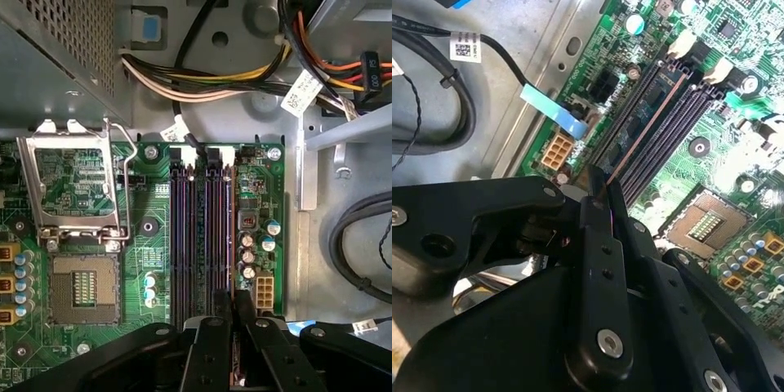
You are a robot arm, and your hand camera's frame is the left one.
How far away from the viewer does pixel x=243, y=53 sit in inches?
approx. 7.7 in

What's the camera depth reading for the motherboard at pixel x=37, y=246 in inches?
approx. 7.5 in

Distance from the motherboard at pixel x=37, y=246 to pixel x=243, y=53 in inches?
approx. 6.6 in

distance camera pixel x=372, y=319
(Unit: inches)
approx. 7.4 in

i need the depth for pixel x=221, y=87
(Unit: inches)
approx. 7.4 in

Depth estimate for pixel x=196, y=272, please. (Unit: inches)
approx. 7.3 in

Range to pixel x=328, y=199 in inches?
approx. 8.0 in

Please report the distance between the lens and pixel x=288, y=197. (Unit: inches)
approx. 7.8 in

